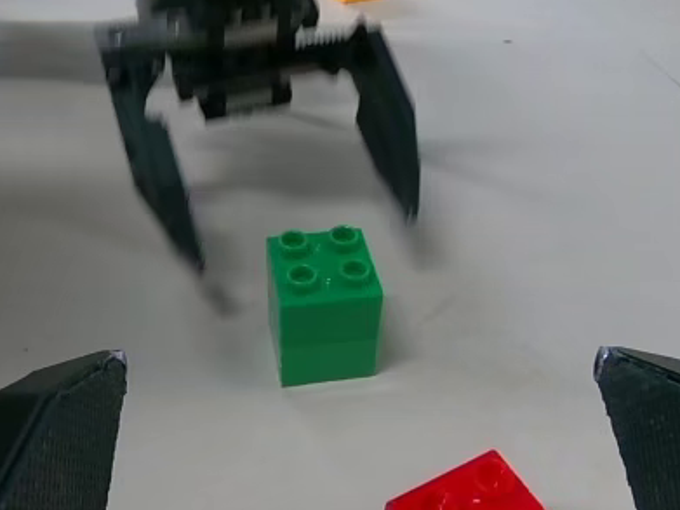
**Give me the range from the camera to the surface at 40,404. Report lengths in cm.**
7.1 centimetres from the camera.

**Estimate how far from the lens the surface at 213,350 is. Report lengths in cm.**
It's 21.6 centimetres away.

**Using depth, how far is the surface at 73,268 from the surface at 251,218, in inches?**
approx 2.7 inches

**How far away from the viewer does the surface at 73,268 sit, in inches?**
9.4 inches from the camera.

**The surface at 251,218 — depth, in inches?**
10.4 inches, roughly.

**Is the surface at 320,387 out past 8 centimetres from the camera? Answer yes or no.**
yes

